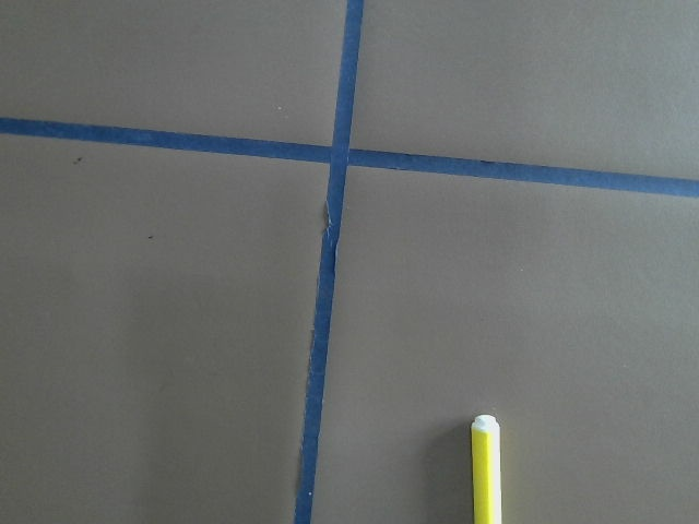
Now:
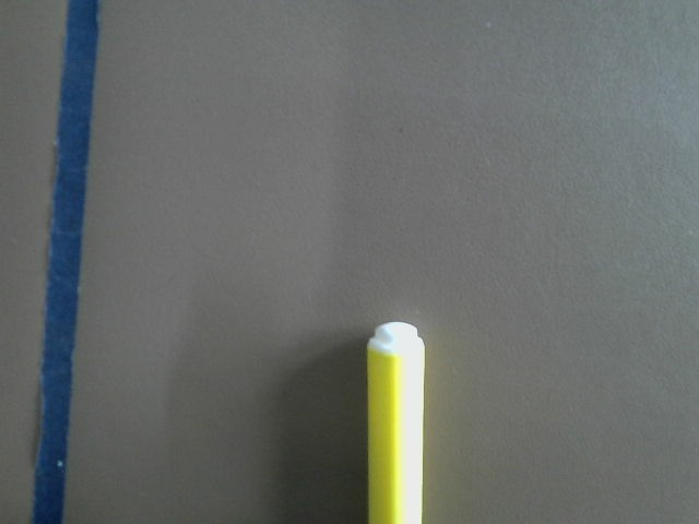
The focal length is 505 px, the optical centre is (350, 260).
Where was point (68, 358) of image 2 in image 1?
[316, 437]
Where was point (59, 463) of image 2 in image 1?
[309, 493]
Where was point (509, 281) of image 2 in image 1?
[538, 392]
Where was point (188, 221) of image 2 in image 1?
[378, 365]
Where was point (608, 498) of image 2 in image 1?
[595, 503]
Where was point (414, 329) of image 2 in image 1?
[494, 418]
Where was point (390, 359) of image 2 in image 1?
[484, 435]
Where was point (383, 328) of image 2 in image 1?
[478, 418]
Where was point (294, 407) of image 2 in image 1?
[432, 460]
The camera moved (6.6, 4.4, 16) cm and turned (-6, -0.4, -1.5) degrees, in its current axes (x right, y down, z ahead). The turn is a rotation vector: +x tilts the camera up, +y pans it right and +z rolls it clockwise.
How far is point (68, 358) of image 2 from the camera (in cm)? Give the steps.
Same point in image 1: (316, 437)
Lens distortion: small
With the camera's turn undone = (316, 437) rotated by (6, 0.4, 1.5) degrees = (317, 379)
Parallax in x = 317 − 68 = 249 px
Pixels from centre = 317 − 350 = -33 px
Depth = (focal length × move right − pixels from centre × move ahead) / parallax = (505 × 6.6 − (-33) × 16) / 249 = (3333 − (-528)) / 249 = 3861 / 249 = 15.5 cm
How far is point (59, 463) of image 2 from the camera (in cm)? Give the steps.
Same point in image 1: (309, 493)
Lens distortion: small
With the camera's turn undone = (309, 493) rotated by (6, 0.4, 1.5) degrees = (309, 430)
Parallax in x = 309 − 59 = 250 px
Pixels from centre = 309 − 350 = -41 px
Depth = (focal length × move right − pixels from centre × move ahead) / parallax = (505 × 6.6 − (-41) × 16) / 250 = (3333 − (-656)) / 250 = 3989 / 250 = 16.0 cm
